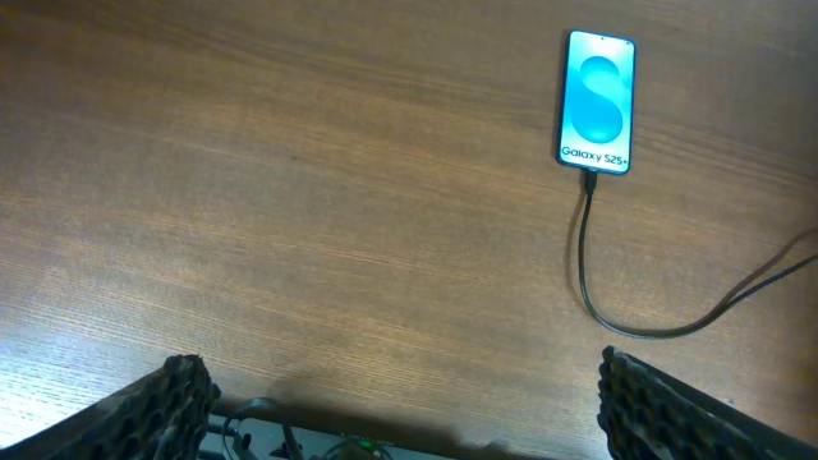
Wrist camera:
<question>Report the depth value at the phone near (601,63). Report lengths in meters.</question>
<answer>0.440 meters.</answer>
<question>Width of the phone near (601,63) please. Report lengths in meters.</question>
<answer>0.075 meters.</answer>
